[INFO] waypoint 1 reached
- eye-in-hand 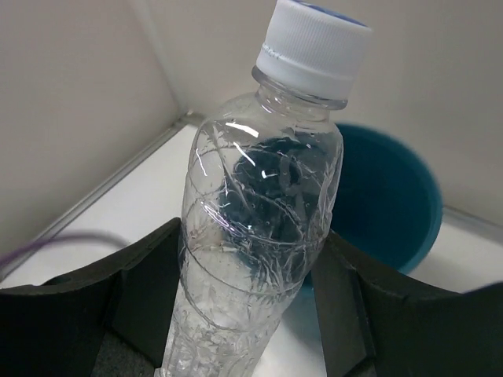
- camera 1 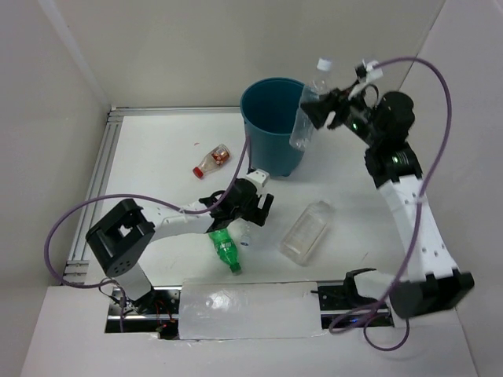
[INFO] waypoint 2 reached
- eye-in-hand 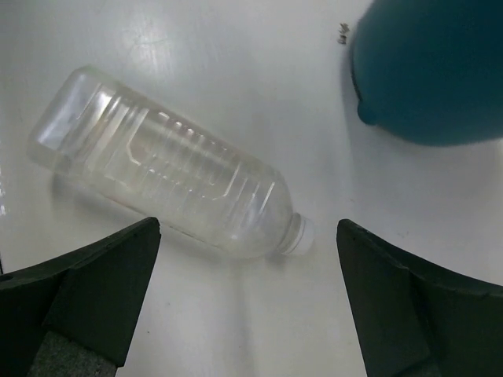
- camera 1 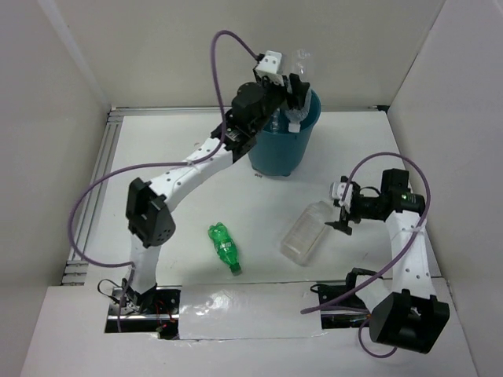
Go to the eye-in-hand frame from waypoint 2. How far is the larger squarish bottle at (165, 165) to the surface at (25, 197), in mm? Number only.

133

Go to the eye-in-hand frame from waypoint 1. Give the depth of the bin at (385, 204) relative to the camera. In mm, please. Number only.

435

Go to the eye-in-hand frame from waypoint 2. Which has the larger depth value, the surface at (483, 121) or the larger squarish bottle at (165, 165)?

surface at (483, 121)

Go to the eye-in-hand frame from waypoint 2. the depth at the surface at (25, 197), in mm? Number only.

257

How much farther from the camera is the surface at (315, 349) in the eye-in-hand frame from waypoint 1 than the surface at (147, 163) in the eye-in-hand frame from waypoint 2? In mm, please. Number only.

260

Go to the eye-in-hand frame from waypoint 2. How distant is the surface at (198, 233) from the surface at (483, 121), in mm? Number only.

262

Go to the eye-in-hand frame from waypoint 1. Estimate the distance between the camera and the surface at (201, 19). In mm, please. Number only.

695

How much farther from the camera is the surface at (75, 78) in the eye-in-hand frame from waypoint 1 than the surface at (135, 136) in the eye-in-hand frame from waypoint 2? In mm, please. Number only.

515

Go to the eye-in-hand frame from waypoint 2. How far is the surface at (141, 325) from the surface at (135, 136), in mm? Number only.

169

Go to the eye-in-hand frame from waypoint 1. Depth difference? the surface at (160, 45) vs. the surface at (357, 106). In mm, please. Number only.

274

